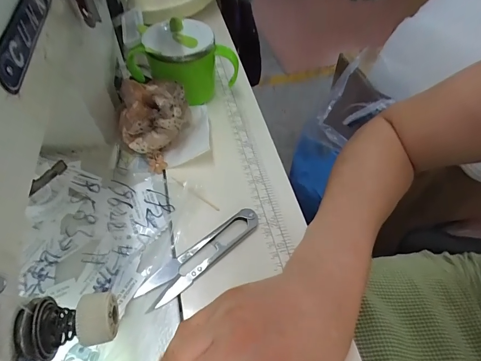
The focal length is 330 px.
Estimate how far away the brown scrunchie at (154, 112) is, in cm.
34.1
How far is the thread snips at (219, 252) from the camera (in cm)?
27.7
